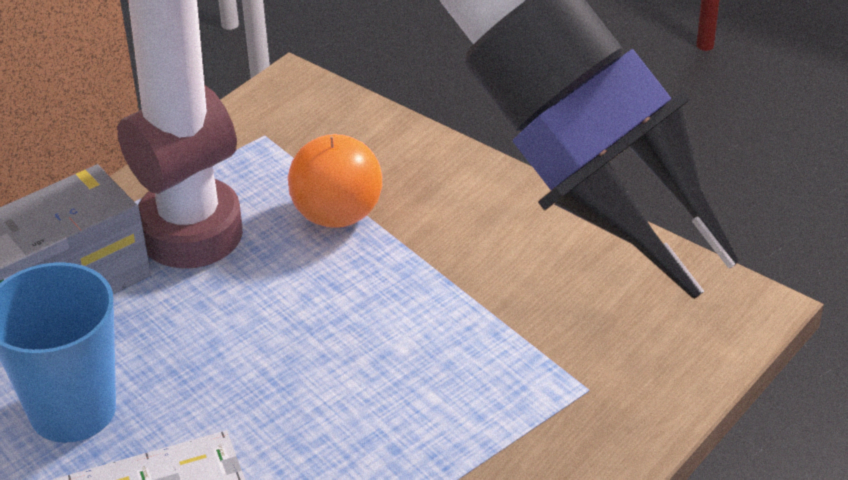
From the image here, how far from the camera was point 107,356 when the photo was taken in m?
1.150

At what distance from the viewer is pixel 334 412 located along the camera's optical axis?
1200 millimetres

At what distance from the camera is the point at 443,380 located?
4.008 feet

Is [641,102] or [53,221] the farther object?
[53,221]

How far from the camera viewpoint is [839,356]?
211.0 cm

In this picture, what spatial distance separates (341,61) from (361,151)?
1.313m

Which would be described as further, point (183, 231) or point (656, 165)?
point (183, 231)

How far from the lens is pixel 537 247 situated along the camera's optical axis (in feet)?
4.367

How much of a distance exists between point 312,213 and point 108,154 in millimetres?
534

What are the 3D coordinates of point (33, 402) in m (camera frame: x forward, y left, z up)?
(1.151, 0.272, -0.113)

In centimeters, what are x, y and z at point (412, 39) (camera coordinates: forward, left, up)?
(265.6, 1.9, 32.3)

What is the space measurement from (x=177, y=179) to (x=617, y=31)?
4.973 ft

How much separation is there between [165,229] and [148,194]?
4.7 cm

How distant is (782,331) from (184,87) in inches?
19.13

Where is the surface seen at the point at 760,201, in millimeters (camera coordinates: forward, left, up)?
(2340, -477, 55)

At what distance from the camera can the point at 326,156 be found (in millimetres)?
1311

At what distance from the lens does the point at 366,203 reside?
1321 millimetres

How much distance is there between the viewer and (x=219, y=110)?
49.79 inches

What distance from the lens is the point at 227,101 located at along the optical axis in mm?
1486

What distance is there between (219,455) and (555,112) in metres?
0.453
